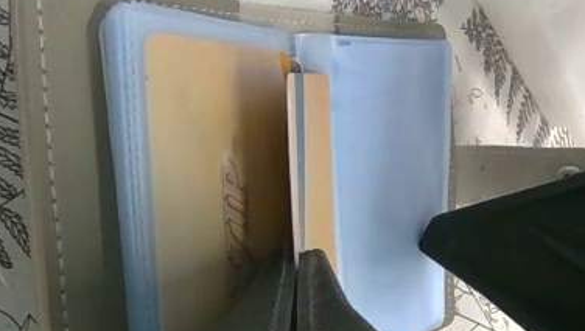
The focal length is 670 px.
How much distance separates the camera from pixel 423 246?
208 millimetres

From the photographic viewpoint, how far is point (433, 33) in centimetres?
22.8

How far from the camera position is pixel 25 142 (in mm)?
105

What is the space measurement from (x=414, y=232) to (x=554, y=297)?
0.152 feet

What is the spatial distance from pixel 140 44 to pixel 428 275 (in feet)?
0.443

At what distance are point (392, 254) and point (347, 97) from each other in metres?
0.050

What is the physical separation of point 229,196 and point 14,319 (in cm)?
4.5

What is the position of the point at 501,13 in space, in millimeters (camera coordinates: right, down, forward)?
(74, -54, 235)

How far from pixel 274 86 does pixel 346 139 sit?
0.040 m

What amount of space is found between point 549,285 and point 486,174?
0.066 m

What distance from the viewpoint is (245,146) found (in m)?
0.137

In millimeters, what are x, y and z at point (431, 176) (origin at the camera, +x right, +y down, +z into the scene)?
(44, 3, 210)

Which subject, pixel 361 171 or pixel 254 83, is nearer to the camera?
pixel 254 83

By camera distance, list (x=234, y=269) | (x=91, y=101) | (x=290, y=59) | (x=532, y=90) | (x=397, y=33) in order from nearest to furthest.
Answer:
(x=91, y=101) → (x=234, y=269) → (x=290, y=59) → (x=397, y=33) → (x=532, y=90)

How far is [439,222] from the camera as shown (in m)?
0.205

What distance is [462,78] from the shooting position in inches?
9.70

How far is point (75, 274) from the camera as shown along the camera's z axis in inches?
4.29

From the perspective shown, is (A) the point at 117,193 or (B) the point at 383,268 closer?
(A) the point at 117,193

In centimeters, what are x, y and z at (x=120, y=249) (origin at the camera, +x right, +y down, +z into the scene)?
(-2.9, 1.4, 11.4)

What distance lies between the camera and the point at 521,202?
18.7cm

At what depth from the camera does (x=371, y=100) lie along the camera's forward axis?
0.188 m

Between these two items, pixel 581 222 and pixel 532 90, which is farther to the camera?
pixel 532 90

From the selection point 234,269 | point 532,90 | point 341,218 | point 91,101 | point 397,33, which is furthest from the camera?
point 532,90
